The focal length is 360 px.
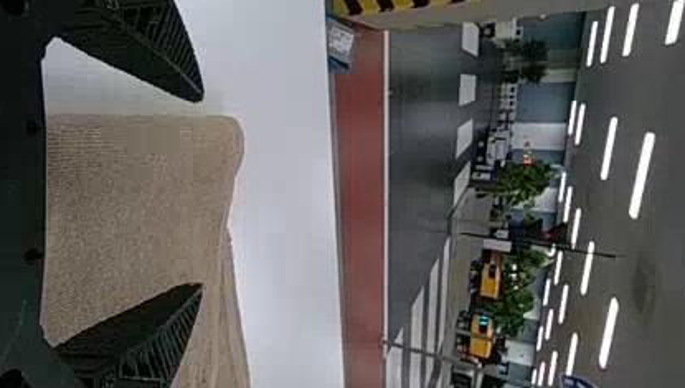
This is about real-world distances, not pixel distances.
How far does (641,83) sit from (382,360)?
19.225ft

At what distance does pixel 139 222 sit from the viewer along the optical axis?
0.24 meters

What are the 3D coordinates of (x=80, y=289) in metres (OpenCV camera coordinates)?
(-0.162, 0.059, 0.220)

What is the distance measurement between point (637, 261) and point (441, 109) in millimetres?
3365

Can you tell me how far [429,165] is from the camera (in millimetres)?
4677

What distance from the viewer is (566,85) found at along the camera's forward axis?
1122.5 cm

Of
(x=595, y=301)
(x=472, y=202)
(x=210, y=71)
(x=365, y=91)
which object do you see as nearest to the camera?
(x=210, y=71)

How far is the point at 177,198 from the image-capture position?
0.26 metres

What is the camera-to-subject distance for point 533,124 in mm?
12020

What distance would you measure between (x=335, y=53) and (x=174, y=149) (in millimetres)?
1846

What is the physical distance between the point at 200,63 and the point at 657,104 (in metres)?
6.41

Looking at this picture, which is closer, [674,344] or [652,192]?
[674,344]

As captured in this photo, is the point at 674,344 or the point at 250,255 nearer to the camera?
the point at 250,255

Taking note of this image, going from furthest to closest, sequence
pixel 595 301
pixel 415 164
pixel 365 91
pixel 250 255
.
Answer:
1. pixel 595 301
2. pixel 415 164
3. pixel 365 91
4. pixel 250 255

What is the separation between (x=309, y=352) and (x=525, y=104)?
1338.3 cm

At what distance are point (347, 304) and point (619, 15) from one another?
8.16 m

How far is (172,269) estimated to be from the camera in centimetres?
27.4

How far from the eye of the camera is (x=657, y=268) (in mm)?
4190

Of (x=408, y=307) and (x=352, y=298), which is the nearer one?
(x=352, y=298)

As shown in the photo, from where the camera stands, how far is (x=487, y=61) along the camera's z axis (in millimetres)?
8799

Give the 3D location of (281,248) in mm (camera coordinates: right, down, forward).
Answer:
(-73, 66, 432)

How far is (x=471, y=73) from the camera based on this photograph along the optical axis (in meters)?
6.88

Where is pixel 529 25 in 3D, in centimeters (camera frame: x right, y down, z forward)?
(571.8, -516.7, 1078.3)
